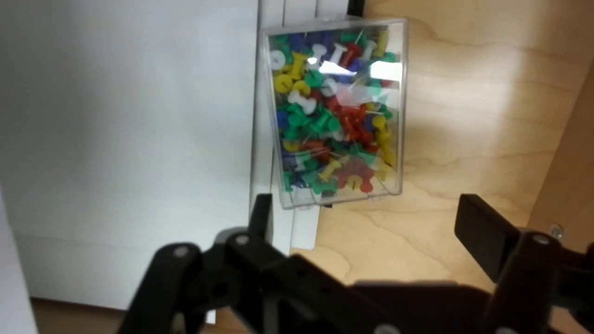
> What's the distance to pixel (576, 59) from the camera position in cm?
Depth: 18.1 cm.
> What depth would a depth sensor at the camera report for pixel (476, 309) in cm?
Depth: 8.6 cm.
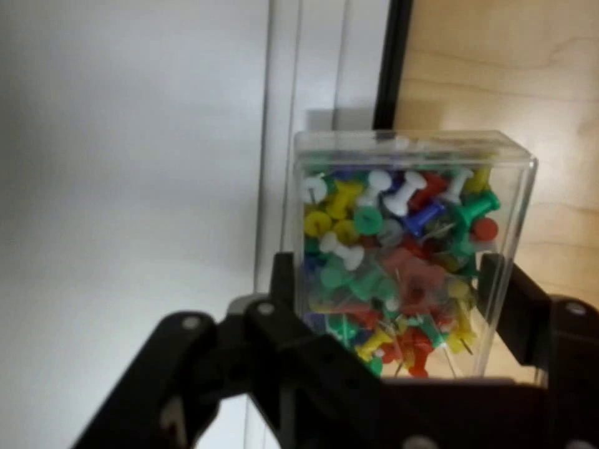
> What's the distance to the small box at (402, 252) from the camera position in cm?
Depth: 15.4 cm.
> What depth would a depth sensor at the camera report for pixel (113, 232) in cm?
Depth: 18.9 cm.
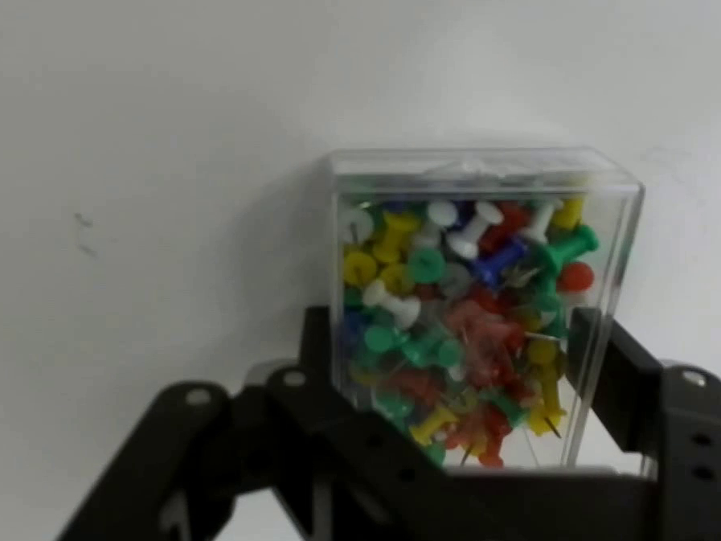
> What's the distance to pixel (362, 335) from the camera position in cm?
Depth: 14.5 cm.
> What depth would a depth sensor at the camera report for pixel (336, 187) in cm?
Depth: 13.1 cm.
